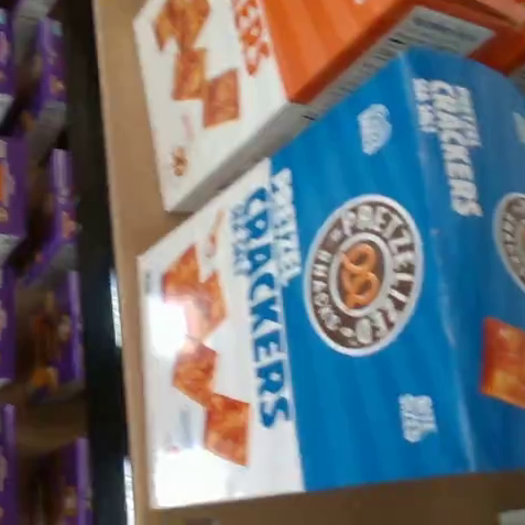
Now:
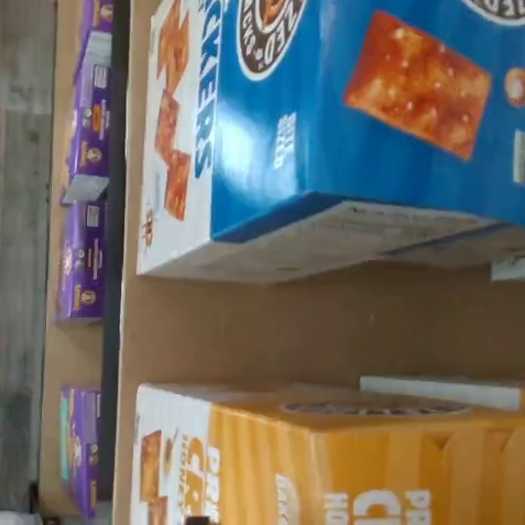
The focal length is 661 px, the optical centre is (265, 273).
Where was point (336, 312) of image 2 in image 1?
[329, 507]
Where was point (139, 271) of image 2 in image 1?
[156, 506]
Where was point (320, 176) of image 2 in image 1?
[482, 459]
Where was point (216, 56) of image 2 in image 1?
[277, 322]
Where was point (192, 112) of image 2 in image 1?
[243, 364]
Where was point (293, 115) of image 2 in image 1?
[424, 398]
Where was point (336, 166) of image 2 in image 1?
[489, 446]
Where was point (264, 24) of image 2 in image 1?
[349, 308]
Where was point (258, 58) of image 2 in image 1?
[347, 335]
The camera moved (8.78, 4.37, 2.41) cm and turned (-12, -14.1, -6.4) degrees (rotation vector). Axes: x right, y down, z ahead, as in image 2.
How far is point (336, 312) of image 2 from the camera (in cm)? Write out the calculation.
In image 1: (329, 507)
Lens distortion: small
Corrected for the turn = (329, 507) rotated by (12, 14.1, 6.4) degrees = (473, 382)
Shift in x = 473 - 336 = 137 px
Pixels from centre = 473 - 265 = 208 px
Depth = (focal length * move right - pixels from centre * move ahead) / shift = (661 * 8.78 - 208 * 2.41) / 137 = (5803.58 - 501.28) / 137 = 5302.3 / 137 = 38.7 cm
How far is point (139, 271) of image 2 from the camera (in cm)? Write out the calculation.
In image 1: (156, 506)
Lens distortion: small
Corrected for the turn = (156, 506) rotated by (12, 14.1, 6.4) degrees = (305, 353)
Shift in x = 305 - 139 = 166 px
Pixels from centre = 305 - 265 = 40 px
Depth = (focal length * move right - pixels from centre * move ahead) / shift = (661 * 8.78 - 40 * 2.41) / 166 = (5803.58 - 96.4) / 166 = 5707.18 / 166 = 34.4 cm
